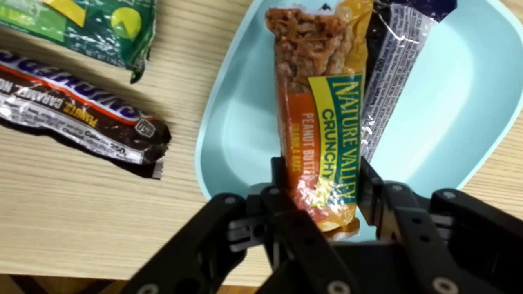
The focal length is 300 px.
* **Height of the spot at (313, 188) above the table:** 0.070 metres
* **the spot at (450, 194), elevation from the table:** 0.096 metres
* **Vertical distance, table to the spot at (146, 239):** 0.000 metres
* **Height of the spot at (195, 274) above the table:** 0.126 metres
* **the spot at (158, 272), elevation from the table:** 0.124 metres
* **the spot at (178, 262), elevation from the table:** 0.121 metres
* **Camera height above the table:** 0.181 metres
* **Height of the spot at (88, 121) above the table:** 0.021 metres
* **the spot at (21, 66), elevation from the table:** 0.017 metres
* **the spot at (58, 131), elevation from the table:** 0.025 metres
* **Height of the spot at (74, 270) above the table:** 0.000 metres
